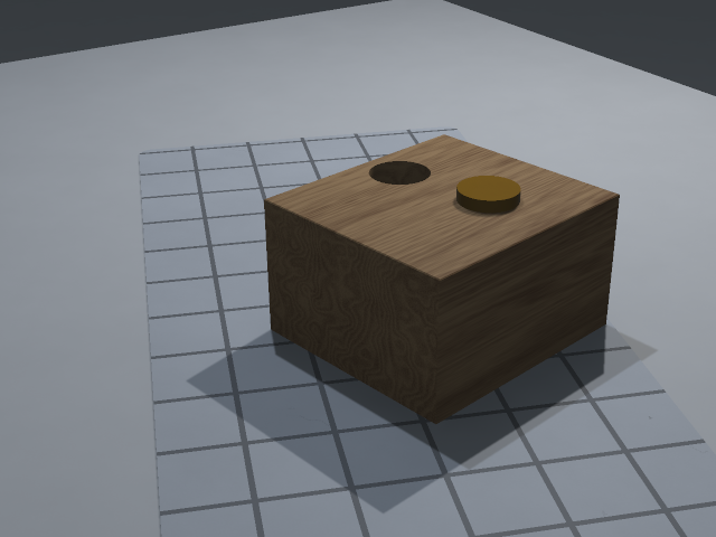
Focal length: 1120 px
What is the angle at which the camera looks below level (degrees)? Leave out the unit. 27
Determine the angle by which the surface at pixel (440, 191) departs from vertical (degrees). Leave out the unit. 90
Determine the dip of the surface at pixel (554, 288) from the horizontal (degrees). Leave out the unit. 90
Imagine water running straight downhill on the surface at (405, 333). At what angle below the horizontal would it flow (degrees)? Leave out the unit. 90
